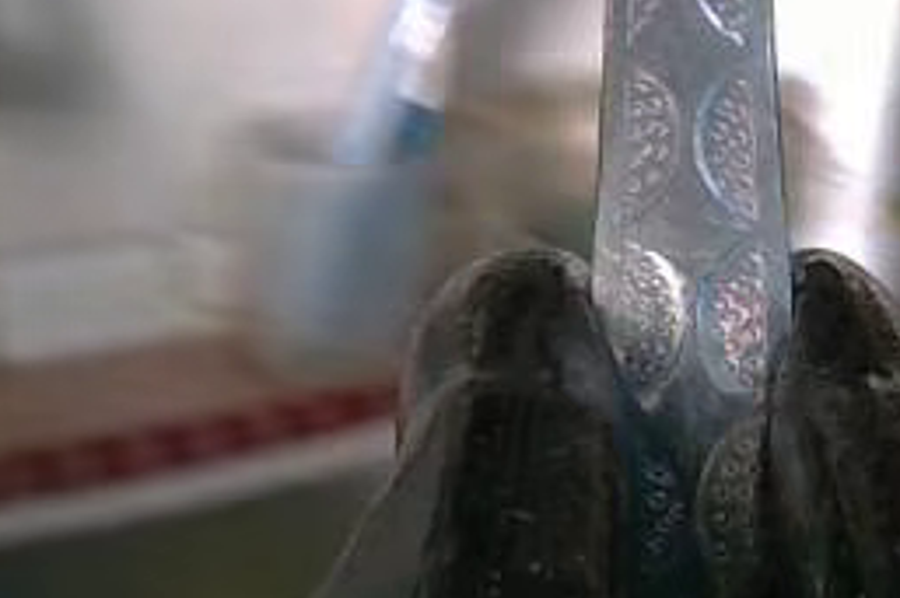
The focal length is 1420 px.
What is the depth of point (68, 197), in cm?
46.1
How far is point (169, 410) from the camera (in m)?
0.44
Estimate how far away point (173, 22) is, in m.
0.46
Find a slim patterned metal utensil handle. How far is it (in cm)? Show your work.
Pixel: (691, 246)
Edges: (604, 148), (779, 148)
Size in pixels = 779 - 604 = 175 px
Real size ≈ 1.3 cm
Depth = focal length × real size / size in pixels = 1420 × 1.3 / 175 = 10.5 cm
